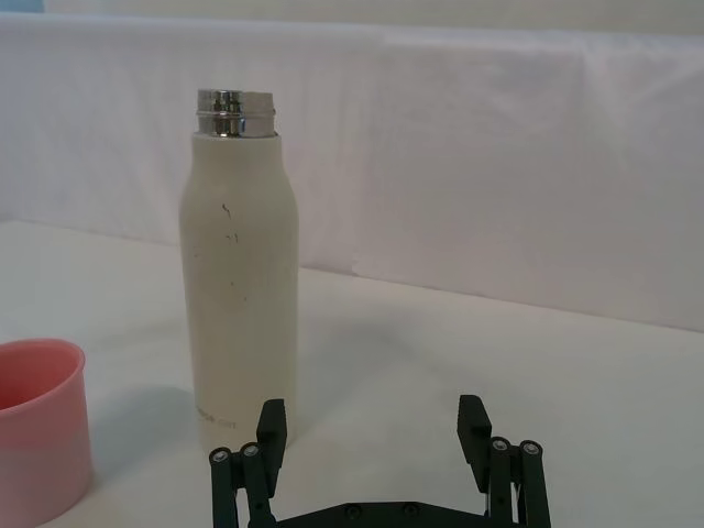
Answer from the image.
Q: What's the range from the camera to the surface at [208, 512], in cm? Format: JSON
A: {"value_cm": 24}
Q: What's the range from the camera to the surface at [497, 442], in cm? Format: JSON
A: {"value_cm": 15}
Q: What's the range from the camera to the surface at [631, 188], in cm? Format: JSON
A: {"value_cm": 45}
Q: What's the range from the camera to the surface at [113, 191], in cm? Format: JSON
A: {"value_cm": 62}
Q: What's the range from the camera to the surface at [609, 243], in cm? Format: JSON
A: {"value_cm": 47}
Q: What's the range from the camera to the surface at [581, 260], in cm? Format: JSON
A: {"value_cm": 49}
